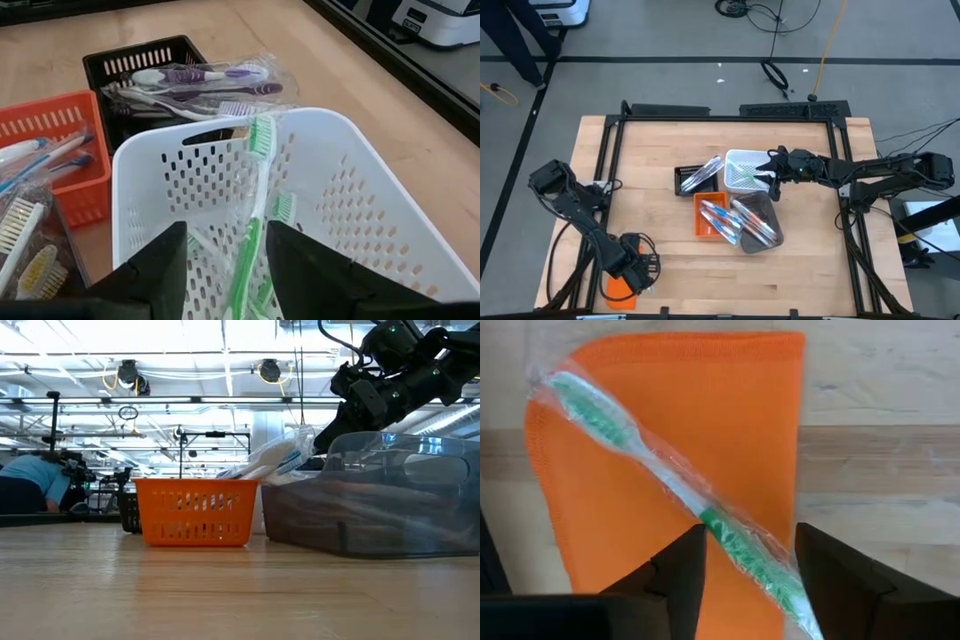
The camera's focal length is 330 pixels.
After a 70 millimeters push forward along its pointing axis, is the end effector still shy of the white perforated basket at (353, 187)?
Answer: Yes
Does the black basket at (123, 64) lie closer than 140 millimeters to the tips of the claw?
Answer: No
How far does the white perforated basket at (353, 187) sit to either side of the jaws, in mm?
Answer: Right by 87 millimeters
